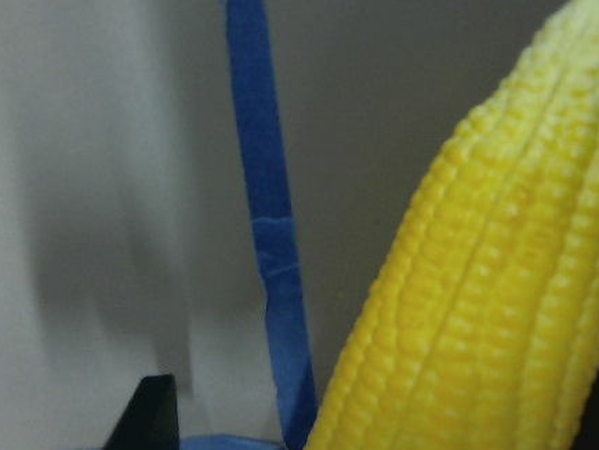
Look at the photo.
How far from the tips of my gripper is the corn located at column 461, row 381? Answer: 4.9 cm.
